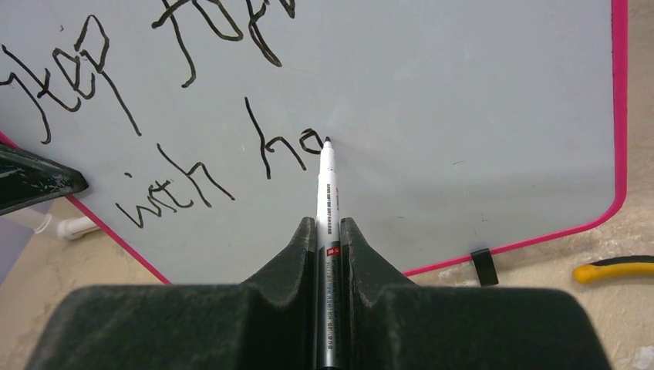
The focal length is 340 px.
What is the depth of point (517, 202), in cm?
21.0
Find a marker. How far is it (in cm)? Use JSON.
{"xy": [323, 354], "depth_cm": 9.3}
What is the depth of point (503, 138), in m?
0.186
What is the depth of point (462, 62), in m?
0.167
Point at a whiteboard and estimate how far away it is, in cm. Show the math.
Position in the image: (184, 99)
Edge pixels: (14, 141), (623, 141)
Apparent size = 623 - 14 = 609 px
Real size ~ 37.1 cm
Depth = focal length * real size / apparent size = 340 * 37.1 / 609 = 20.7 cm
